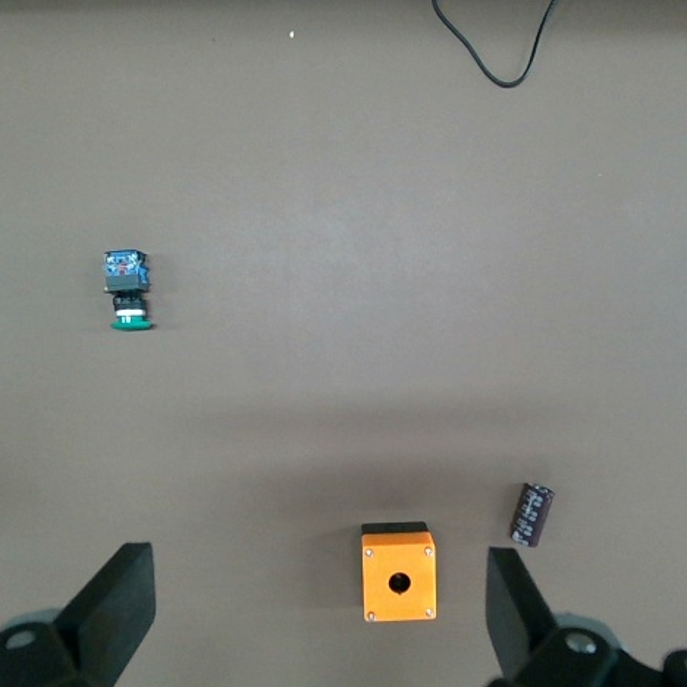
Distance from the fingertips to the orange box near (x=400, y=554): 16.6 in.
